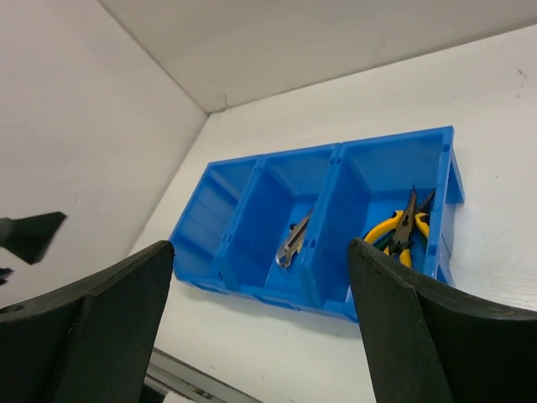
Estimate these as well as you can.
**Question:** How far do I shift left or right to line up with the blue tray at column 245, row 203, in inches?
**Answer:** Probably 1.3 in to the left.

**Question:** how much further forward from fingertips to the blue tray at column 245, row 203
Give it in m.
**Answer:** Roughly 0.267 m ahead of the tips.

